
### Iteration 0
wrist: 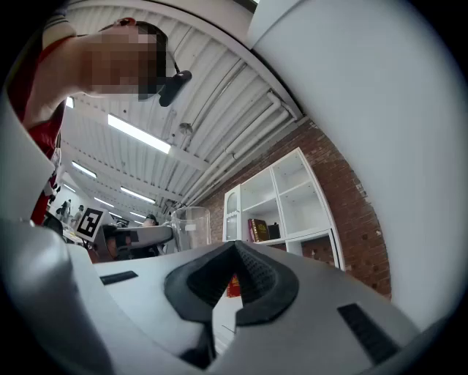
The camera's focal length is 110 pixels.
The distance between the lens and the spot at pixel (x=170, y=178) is 2.90 m.

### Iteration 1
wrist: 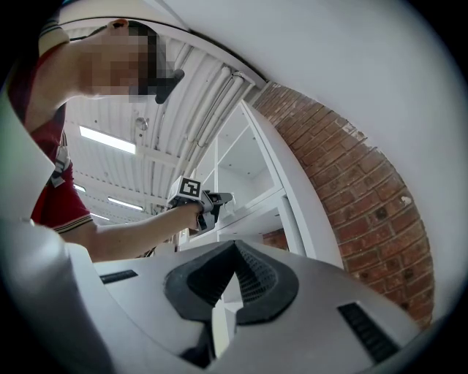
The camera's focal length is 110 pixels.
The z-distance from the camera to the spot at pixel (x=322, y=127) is 0.43 m.

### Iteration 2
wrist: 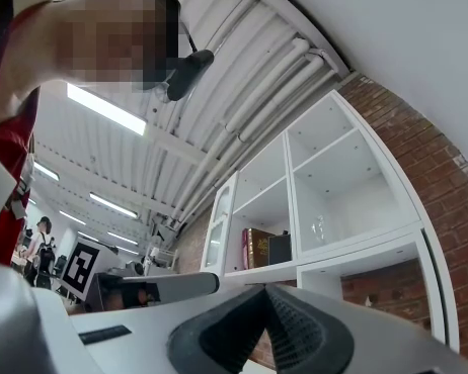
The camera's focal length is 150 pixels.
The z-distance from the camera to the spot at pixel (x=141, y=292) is 0.13 m.
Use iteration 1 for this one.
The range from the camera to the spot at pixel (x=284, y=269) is 0.06 m.
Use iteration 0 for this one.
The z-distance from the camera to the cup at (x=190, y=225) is 0.18 m.
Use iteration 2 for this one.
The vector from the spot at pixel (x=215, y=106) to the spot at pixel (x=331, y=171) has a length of 1.65 m.
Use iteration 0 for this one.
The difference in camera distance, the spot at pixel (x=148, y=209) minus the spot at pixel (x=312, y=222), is 3.32 m.
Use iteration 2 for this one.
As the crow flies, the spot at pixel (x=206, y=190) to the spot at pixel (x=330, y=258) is 2.21 m.
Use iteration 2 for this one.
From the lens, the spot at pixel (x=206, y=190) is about 2.38 m away.
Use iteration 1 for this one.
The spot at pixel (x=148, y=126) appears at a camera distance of 1.11 m.
